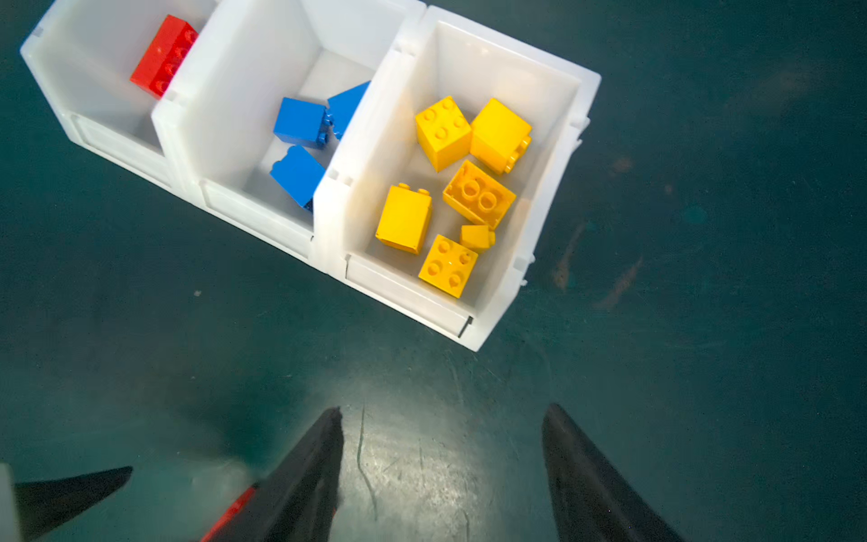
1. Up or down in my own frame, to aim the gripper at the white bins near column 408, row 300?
Move the gripper down.
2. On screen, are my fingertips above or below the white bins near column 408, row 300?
In the image, the fingertips are below the white bins near column 408, row 300.
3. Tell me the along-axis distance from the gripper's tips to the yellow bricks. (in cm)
The yellow bricks are 18.5cm ahead.
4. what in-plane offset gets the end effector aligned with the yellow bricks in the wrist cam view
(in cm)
Just 0.6cm right and 6.7cm up.
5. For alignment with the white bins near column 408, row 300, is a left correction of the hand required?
Yes.
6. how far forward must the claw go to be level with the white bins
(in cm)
That'd be 11.7cm.
